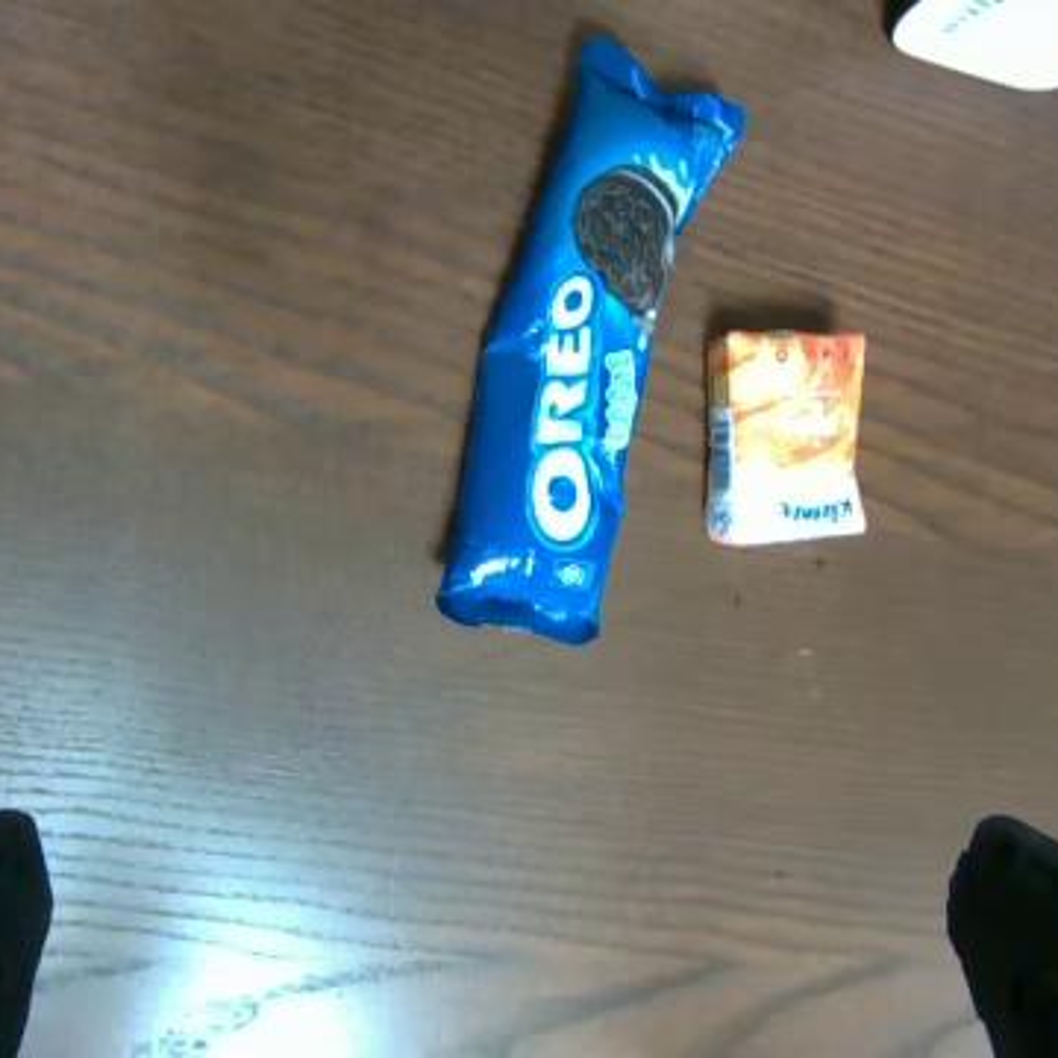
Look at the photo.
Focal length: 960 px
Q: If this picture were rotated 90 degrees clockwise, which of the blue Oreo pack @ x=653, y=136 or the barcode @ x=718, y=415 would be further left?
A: the barcode
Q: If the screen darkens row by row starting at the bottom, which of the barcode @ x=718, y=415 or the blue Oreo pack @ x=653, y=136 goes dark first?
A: the barcode
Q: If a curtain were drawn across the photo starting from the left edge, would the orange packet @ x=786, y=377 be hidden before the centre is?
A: no
